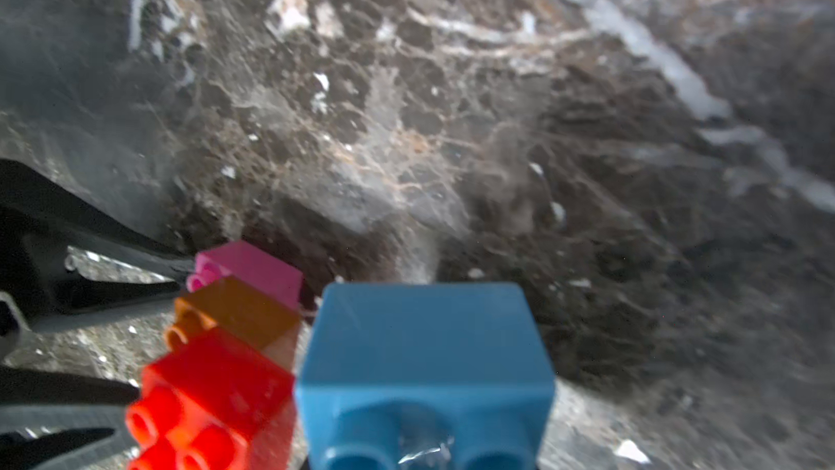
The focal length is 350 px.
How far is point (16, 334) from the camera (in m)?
0.135
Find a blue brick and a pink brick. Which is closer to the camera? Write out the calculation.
Blue brick: at (475, 400), depth ≈ 5.7 cm
Pink brick: at (238, 258), depth ≈ 12.8 cm
Depths: 5.7 < 12.8
Closer to the camera: blue brick
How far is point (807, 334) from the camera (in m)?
0.081
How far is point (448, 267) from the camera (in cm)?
11.1
